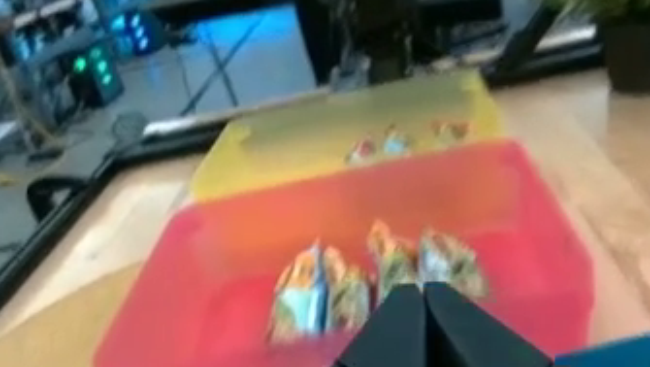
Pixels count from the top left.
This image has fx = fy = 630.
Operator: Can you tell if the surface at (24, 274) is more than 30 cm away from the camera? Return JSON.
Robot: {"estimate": true}
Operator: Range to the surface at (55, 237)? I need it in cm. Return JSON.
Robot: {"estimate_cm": 69.0}
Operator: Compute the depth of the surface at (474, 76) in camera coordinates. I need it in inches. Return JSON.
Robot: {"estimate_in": 23.9}
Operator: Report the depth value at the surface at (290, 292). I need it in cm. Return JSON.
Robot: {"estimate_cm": 42.3}
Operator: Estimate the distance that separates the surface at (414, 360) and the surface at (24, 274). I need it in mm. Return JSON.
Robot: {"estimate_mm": 634}
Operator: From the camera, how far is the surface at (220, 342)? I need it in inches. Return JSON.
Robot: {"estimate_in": 17.2}
